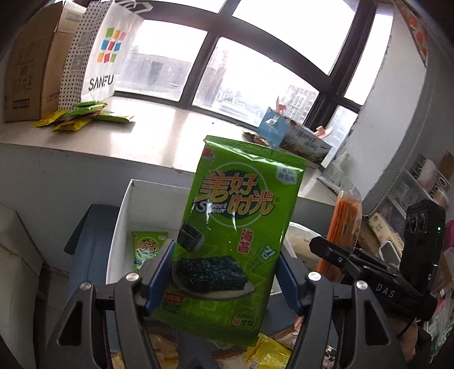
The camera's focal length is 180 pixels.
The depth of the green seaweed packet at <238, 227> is 11 centimeters.
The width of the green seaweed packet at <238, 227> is 7 centimeters.
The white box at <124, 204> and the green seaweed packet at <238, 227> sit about 21 centimeters from each other.
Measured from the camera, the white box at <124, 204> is 24 centimeters away.
